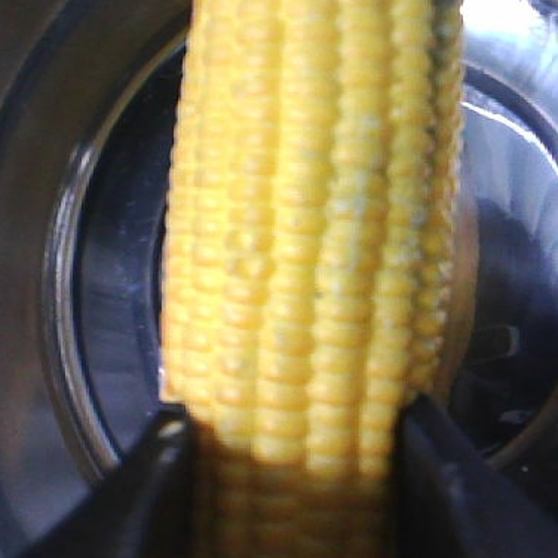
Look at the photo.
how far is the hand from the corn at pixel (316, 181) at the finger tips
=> 4.6 centimetres
